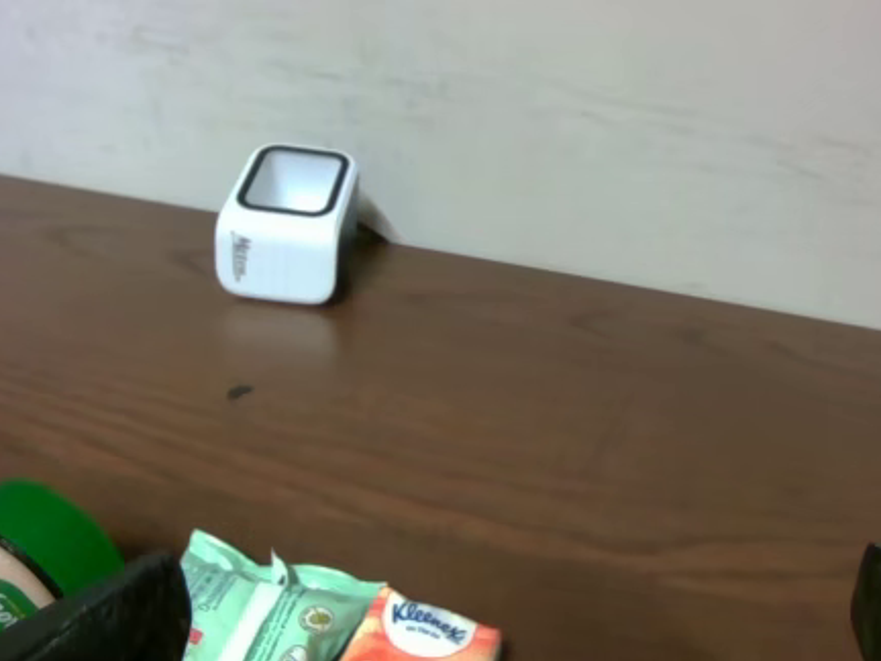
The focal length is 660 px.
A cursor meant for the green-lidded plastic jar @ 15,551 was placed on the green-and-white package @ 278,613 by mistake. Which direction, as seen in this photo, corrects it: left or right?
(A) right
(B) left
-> B
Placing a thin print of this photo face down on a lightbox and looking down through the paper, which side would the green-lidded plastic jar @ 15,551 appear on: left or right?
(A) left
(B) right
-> B
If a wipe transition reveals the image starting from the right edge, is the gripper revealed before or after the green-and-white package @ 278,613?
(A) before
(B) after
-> A
